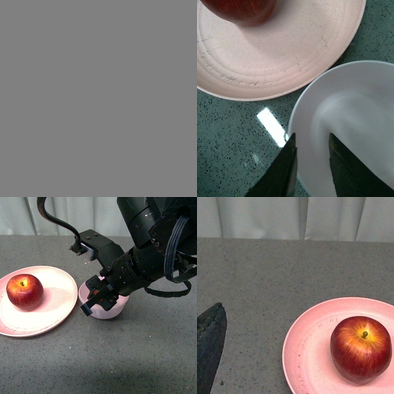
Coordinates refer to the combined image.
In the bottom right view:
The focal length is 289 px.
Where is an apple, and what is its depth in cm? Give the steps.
Pixel: (361, 348)
Endpoints: (351, 317), (372, 380)
Span in the image = √((372 − 351)² + (380 − 317)²) = 66 px
Physical span ≈ 8.2 cm
Depth = focal length × physical span / span in the image = 289 × 8.2 / 66 = 35.9 cm
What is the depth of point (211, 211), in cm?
65.4
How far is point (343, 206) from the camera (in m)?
0.666
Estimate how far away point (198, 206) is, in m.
0.644
